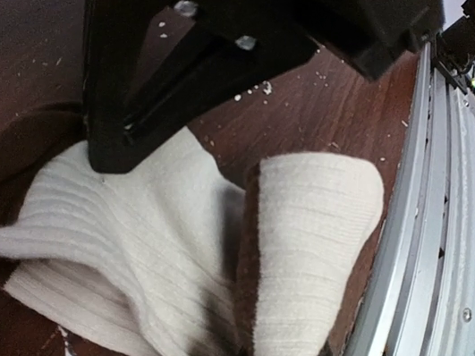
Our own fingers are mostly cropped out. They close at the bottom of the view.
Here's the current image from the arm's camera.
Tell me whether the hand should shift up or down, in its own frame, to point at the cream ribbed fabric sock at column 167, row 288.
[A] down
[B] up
B

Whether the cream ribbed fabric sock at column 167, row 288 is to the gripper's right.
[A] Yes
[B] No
B

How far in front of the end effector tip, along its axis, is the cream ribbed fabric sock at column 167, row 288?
0.5 centimeters

